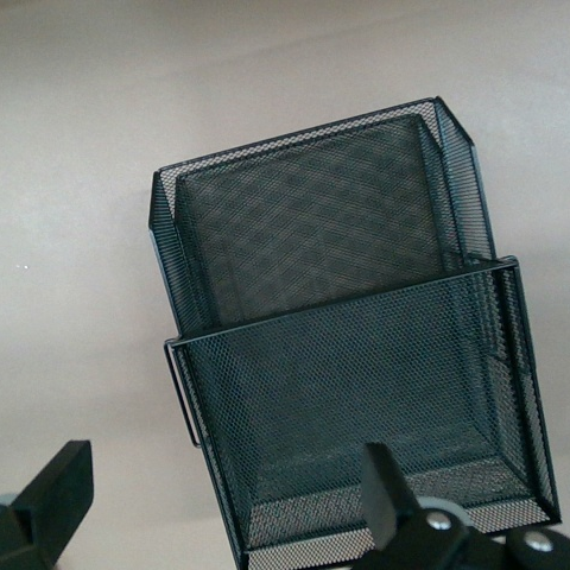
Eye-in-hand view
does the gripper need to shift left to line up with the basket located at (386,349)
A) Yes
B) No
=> B)
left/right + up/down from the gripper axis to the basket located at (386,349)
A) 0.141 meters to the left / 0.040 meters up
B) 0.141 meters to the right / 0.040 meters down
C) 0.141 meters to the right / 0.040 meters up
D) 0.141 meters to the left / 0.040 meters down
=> B)
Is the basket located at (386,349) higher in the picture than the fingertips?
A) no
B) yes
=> B)
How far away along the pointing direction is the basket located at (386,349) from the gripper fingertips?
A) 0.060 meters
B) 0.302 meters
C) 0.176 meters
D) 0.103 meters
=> B)
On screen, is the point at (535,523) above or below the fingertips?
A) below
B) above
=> A)
